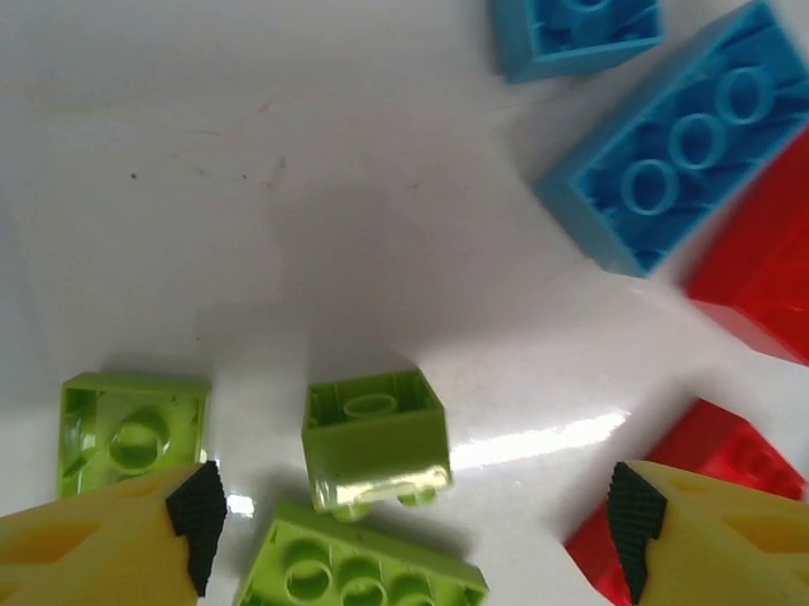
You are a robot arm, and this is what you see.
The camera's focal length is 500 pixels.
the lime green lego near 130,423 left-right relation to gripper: Left.
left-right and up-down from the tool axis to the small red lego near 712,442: Right by 0.085 m and down by 0.024 m.
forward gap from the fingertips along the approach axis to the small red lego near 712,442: 0.040 m.
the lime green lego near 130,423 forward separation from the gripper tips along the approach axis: 0.025 m.
